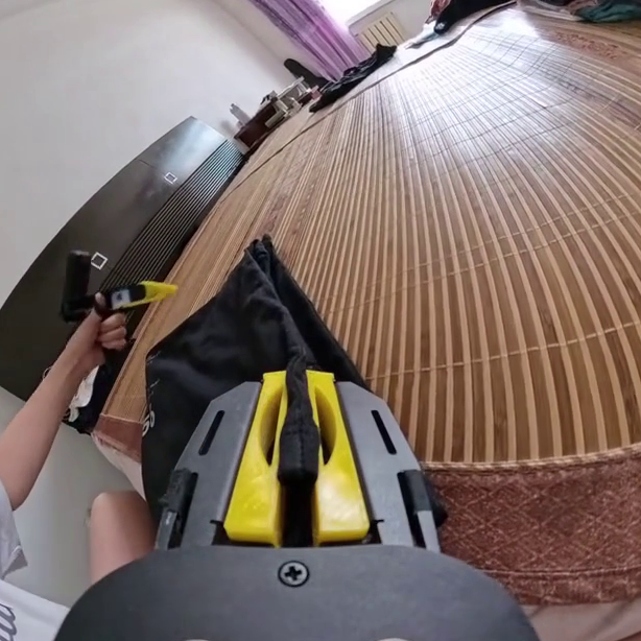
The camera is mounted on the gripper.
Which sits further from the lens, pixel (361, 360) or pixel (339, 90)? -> pixel (339, 90)
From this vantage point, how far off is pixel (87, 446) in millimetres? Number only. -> 935
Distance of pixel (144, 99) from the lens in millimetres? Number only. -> 1571
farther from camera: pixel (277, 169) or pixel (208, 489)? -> pixel (277, 169)
